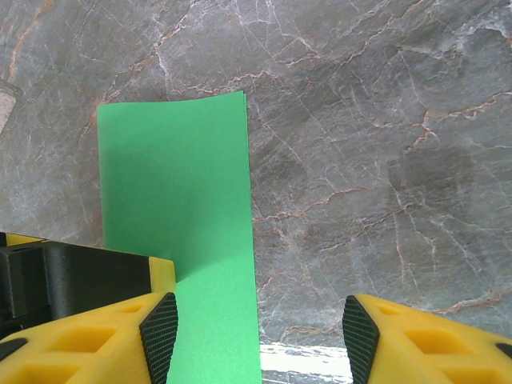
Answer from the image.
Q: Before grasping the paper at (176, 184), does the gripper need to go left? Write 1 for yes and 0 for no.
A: 1
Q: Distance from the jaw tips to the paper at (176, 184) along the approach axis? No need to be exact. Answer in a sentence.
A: Depth-wise, along the approach, the paper at (176, 184) lies in front of the fingers by 9 cm.
